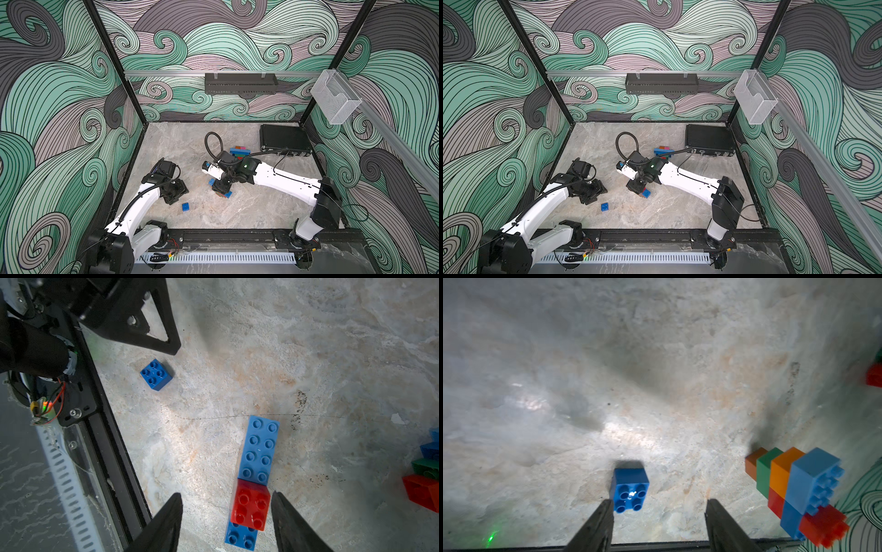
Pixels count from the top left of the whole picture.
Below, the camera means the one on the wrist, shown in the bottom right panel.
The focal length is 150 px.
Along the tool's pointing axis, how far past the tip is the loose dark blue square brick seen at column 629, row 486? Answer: The loose dark blue square brick seen at column 629, row 486 is 3.5 cm ahead.
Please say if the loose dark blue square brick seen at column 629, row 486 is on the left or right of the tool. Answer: Left, I think.
